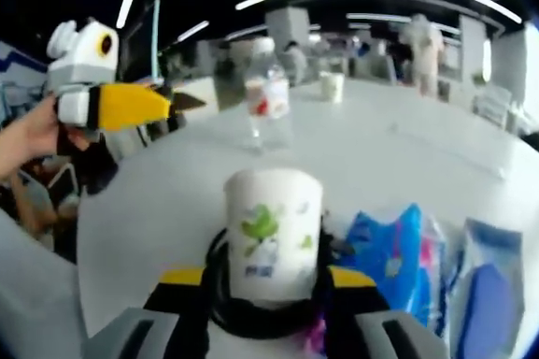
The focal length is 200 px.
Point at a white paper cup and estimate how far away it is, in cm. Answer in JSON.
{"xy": [272, 205], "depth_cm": 11.7}
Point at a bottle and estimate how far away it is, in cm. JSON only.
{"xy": [266, 81], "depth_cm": 24.0}
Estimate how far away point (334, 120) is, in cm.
40.1
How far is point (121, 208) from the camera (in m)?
0.253
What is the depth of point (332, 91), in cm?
49.6
